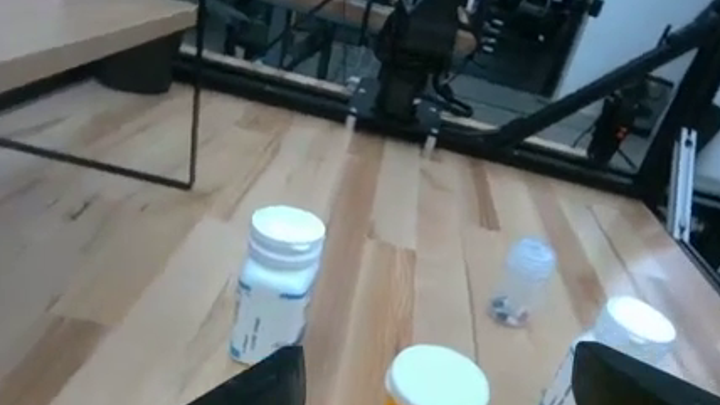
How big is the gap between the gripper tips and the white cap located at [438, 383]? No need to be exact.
The white cap located at [438, 383] is 13 cm away.

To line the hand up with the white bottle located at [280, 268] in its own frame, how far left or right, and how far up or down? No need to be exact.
The alignment correction needed for the white bottle located at [280, 268] in the gripper's own frame is 7 cm to the left and 4 cm down.

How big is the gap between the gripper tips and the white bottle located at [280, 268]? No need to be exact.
The white bottle located at [280, 268] is 18 cm away.

